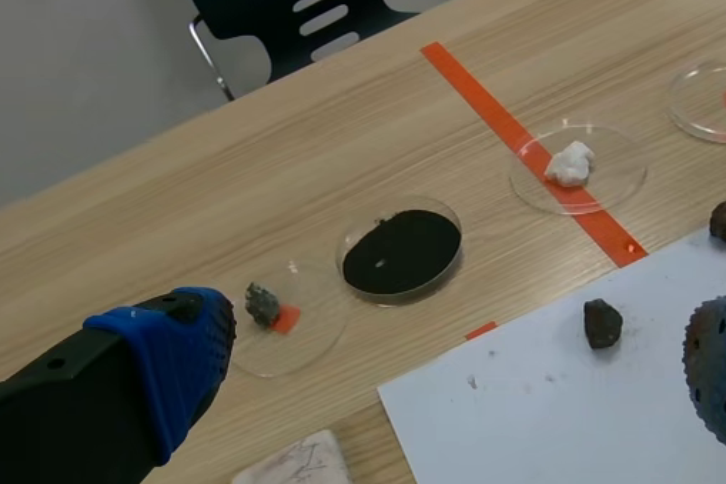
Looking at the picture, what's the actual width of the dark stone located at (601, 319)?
~1.9cm
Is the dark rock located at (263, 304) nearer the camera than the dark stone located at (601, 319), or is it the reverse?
the dark stone
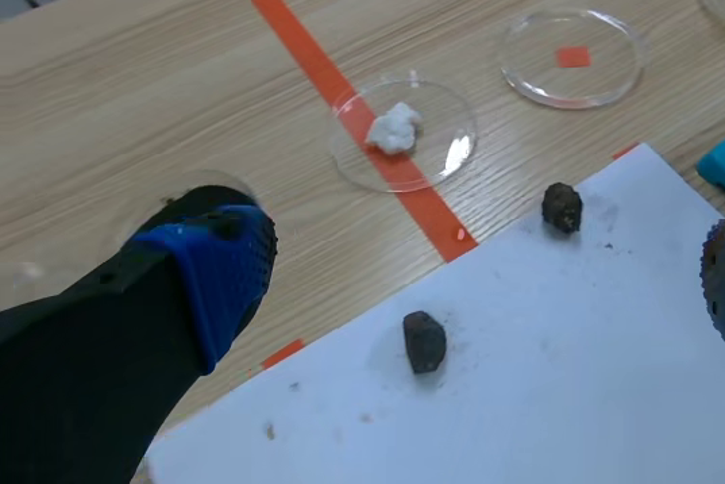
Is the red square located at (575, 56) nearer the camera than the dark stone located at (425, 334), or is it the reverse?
the dark stone
